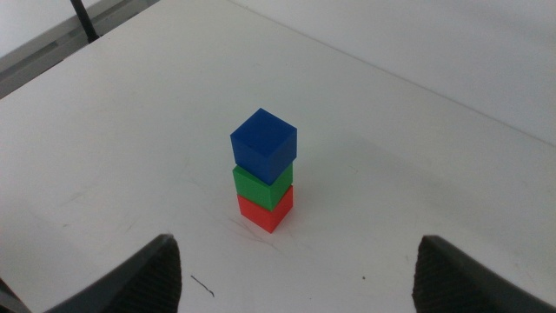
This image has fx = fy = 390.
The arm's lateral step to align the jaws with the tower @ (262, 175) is 0.024m left.
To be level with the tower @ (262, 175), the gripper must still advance 0.283m.
